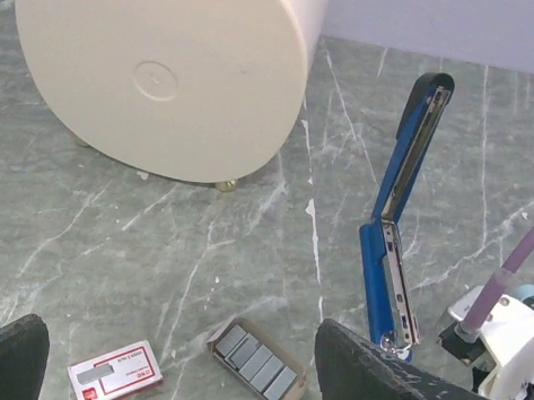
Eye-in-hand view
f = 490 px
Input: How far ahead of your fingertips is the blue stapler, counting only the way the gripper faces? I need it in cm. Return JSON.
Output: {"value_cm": 16.5}
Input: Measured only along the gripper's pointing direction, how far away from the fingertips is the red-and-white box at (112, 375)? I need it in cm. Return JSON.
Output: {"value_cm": 9.7}
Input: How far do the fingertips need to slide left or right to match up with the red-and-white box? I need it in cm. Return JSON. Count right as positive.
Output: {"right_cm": -6.4}
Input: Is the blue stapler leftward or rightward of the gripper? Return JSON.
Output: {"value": "right"}
